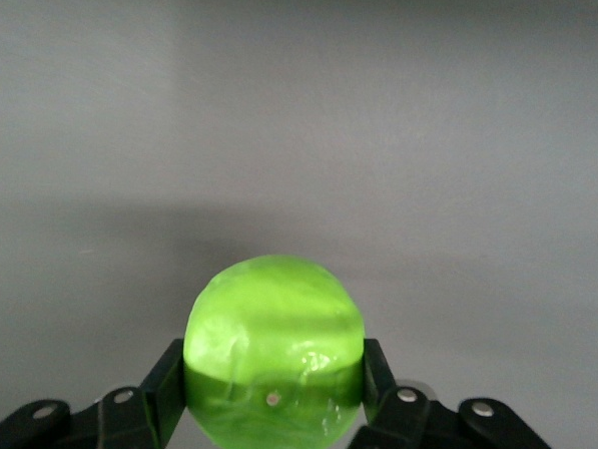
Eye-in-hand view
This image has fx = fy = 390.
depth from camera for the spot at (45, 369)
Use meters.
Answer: 0.355 m
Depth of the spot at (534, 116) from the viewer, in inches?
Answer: 12.2 in
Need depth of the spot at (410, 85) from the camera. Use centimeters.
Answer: 30.6 cm
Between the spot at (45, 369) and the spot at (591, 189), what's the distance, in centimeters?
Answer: 50.8 cm
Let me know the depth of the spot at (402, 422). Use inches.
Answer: 3.9 in
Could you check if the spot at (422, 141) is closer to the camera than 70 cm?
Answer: yes
